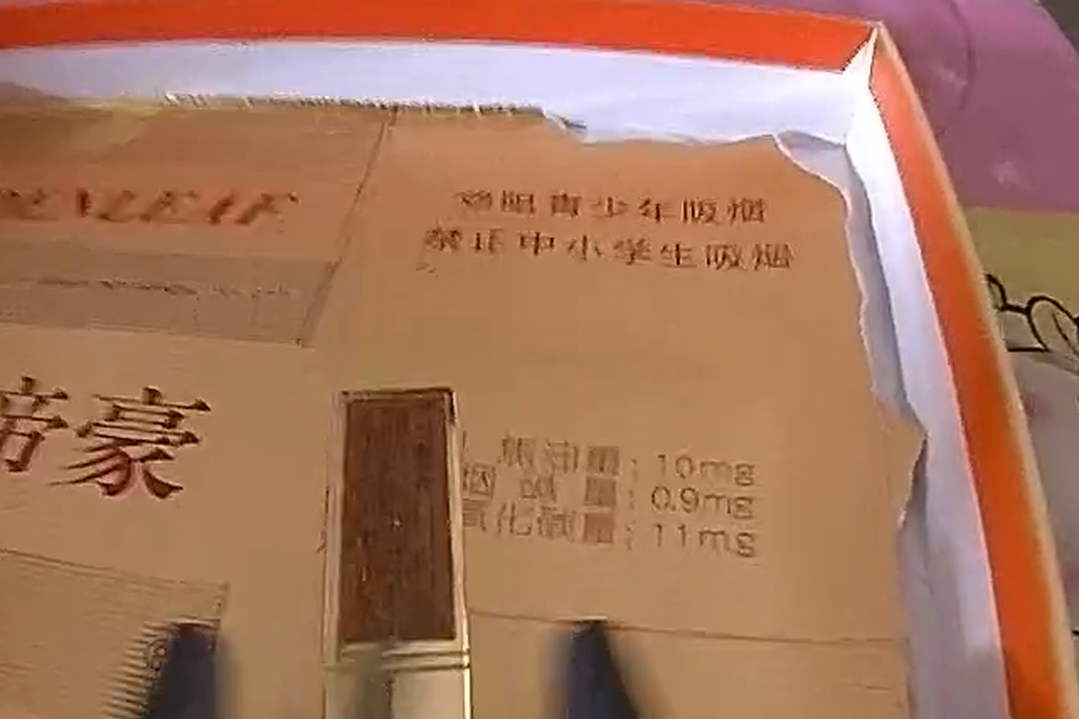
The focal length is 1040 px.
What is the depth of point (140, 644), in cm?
15.0
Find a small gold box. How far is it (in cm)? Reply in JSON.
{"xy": [394, 684], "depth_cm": 12.3}
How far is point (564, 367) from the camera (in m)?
0.181
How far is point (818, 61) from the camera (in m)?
0.210
